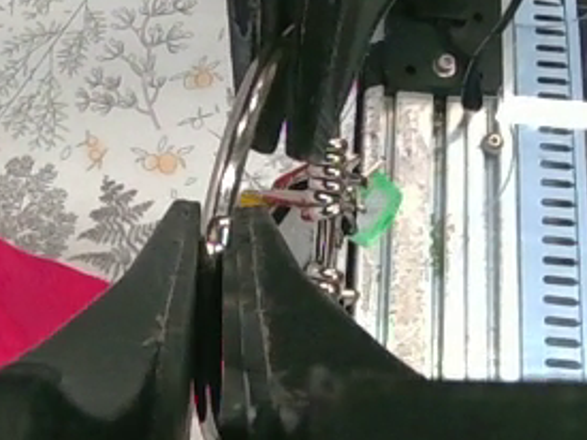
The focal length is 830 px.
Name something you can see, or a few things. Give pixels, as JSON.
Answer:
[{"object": "ring", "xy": [248, 112]}]

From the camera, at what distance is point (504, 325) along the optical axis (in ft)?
1.534

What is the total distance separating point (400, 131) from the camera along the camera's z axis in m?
0.497

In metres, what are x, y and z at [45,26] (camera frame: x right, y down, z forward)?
(-0.157, -0.122, 0.507)

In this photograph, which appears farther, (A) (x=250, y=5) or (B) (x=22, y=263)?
(B) (x=22, y=263)

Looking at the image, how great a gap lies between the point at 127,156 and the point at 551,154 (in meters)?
0.249

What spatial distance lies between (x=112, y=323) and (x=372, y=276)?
1.275 ft

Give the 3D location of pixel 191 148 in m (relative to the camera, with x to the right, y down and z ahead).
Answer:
(-0.061, -0.043, 0.488)

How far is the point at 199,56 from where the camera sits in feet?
1.658

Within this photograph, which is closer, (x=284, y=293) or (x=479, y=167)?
(x=284, y=293)

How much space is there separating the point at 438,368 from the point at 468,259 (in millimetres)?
63

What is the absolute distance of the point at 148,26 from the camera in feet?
1.673

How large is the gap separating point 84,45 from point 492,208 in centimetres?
26.4

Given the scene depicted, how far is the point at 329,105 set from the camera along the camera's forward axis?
0.150 m

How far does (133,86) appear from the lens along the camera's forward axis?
19.61 inches

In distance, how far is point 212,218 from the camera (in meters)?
0.130

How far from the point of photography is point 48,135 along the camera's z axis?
1.600 feet

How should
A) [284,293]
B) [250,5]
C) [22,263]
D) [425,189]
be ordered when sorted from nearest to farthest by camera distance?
[284,293], [250,5], [22,263], [425,189]
